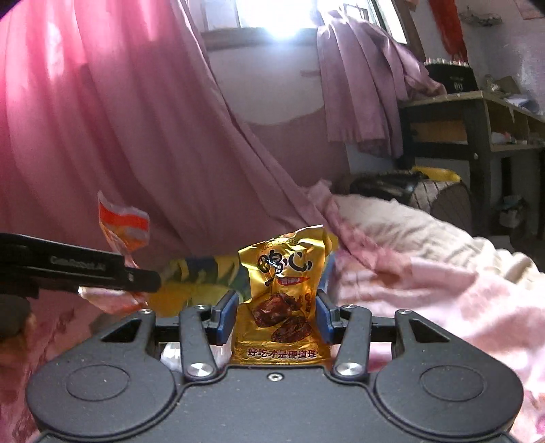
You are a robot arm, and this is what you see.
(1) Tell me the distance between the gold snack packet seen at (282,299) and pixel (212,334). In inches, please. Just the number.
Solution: 2.2
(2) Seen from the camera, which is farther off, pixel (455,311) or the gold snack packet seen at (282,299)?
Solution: pixel (455,311)
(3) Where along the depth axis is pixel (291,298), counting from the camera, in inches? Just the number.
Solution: 5.5
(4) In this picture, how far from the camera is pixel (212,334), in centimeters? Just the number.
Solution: 9.3
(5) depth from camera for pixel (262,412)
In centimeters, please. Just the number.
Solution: 4.4
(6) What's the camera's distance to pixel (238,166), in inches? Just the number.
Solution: 21.7
